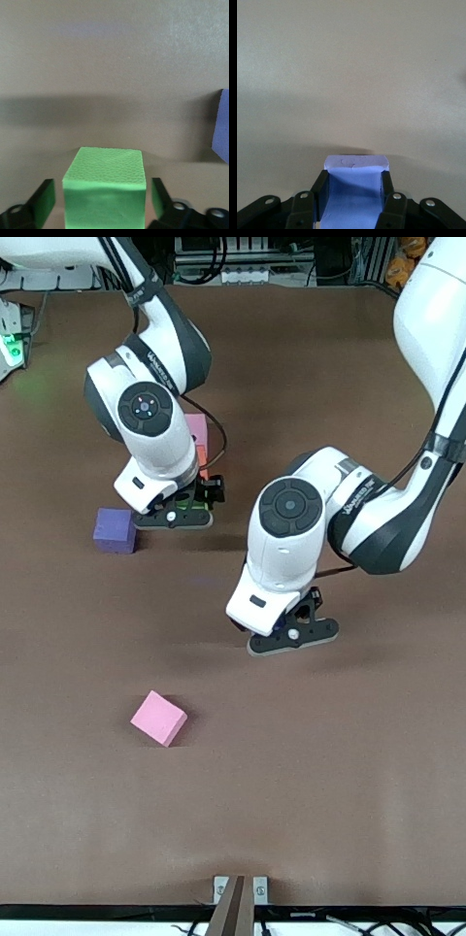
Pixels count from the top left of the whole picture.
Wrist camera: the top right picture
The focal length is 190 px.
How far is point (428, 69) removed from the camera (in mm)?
224

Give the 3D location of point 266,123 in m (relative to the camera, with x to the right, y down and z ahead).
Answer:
(-0.104, 0.011, 0.236)

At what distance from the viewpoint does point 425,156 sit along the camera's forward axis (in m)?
0.229

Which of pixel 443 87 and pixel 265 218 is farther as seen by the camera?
pixel 443 87

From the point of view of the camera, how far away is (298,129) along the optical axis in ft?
0.770

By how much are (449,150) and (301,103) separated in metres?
0.196

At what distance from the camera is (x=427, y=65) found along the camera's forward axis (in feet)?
0.733

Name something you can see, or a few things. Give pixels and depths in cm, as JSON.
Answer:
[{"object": "purple block", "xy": [355, 191], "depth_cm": 14.5}]

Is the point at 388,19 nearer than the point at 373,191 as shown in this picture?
No

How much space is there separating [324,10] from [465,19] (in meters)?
0.174

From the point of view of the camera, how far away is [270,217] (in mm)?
105

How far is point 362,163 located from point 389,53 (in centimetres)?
14.1

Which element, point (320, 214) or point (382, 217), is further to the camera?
point (320, 214)

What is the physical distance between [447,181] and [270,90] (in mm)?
252

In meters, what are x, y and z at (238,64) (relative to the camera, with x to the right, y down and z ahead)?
(-0.136, -0.061, 0.234)

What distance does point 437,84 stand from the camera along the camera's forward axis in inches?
8.82

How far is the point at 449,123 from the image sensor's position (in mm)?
225

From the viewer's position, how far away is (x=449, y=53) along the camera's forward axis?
221 millimetres
